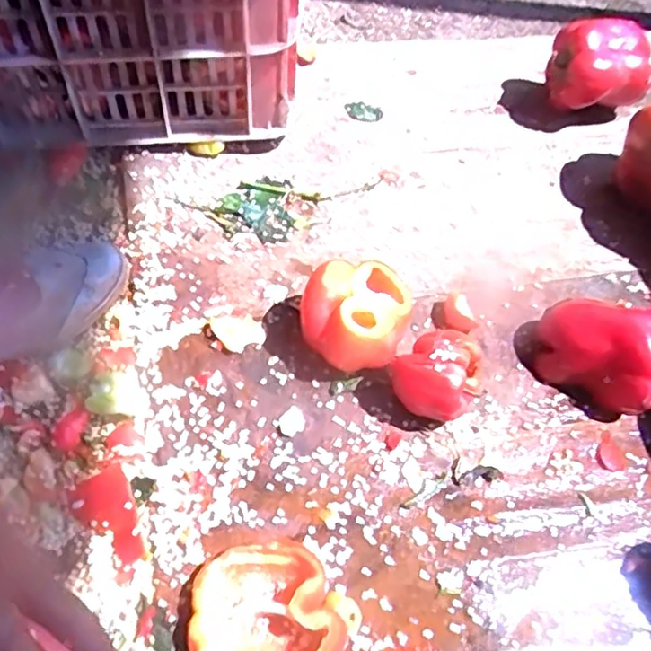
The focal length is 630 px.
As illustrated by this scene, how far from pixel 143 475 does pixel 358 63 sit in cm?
57.2

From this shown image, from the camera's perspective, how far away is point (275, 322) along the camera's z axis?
0.552 m

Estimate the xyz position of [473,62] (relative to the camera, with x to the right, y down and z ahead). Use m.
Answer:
(0.188, -0.335, 0.803)

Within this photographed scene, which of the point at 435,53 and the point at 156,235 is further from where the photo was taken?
the point at 435,53

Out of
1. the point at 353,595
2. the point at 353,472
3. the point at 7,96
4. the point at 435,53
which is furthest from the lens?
the point at 435,53

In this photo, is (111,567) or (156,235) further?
(156,235)

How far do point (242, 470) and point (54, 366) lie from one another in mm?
177

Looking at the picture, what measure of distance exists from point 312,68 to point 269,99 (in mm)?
153

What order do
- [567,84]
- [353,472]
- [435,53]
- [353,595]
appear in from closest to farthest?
[353,595] < [353,472] < [567,84] < [435,53]

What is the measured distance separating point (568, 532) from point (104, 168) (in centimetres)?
55.1

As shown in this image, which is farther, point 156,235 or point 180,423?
point 156,235

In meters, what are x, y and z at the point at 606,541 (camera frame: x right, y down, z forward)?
(0.210, 0.162, 0.477)

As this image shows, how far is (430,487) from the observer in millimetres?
483

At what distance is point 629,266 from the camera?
2.072ft

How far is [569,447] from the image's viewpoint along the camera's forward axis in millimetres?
517

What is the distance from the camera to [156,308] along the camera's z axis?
54.9 centimetres

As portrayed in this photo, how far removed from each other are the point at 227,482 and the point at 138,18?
0.397 meters

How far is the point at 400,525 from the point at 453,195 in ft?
1.179

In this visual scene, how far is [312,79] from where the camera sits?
29.42 inches

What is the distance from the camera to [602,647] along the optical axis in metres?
0.435

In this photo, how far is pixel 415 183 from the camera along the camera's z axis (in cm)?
67.5

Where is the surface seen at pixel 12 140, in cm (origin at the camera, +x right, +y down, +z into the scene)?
(-31.2, -18.4, 61.4)

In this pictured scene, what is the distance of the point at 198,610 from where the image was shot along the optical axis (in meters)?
0.401
